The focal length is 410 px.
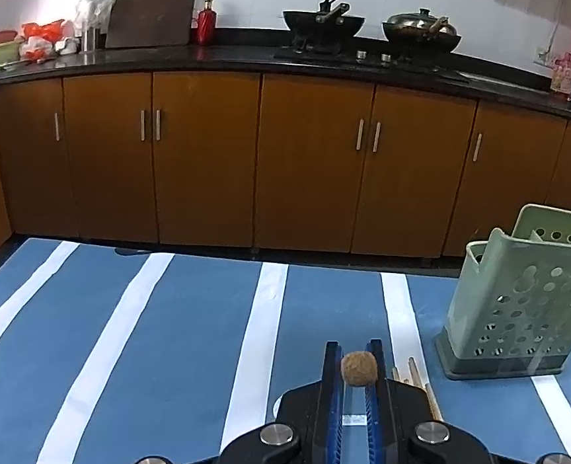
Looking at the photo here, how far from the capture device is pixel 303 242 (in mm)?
1588

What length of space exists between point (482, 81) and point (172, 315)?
1645 millimetres

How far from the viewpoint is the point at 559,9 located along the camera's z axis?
60.64 inches

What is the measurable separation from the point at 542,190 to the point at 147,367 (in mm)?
1649

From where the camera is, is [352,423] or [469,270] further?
[469,270]

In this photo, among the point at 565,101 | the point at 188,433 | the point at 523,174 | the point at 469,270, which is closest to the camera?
the point at 188,433

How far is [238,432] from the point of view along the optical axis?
0.870 ft

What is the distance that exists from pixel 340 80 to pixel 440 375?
3.807ft

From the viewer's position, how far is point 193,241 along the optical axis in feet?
5.244

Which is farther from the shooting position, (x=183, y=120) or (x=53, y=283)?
(x=183, y=120)

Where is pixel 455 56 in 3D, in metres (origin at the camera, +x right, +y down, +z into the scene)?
(0.788, -0.868, 1.729)

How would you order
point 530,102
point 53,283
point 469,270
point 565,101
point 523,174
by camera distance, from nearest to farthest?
point 469,270, point 53,283, point 530,102, point 523,174, point 565,101

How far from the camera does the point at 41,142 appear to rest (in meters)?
1.395

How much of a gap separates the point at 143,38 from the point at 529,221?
1.861 metres

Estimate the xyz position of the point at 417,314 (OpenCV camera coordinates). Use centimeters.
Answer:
(13.2, 8.4, 39.3)

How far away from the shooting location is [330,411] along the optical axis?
0.273 ft

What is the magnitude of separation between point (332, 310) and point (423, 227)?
4.117ft

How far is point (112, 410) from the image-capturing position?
270 mm

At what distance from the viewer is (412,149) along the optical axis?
1.393m

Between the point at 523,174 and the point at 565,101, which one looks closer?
the point at 523,174

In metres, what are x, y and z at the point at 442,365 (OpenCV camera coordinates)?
(0.137, 0.119, 0.329)

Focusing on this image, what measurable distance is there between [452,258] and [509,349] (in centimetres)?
145.6

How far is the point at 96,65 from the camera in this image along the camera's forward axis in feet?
4.180
